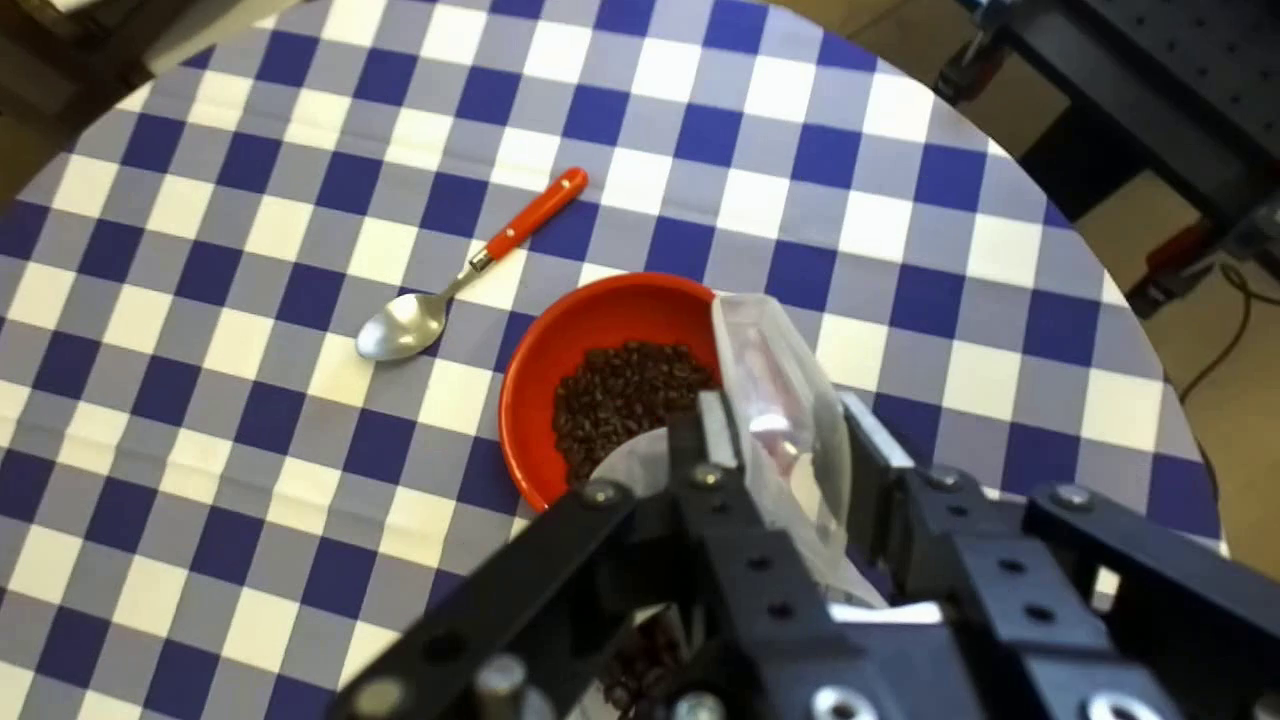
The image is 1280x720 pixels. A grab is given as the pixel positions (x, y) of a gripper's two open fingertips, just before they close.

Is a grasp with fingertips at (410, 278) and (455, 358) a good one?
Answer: Yes

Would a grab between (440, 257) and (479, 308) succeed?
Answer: Yes

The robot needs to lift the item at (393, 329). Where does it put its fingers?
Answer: [[466, 249], [492, 282]]

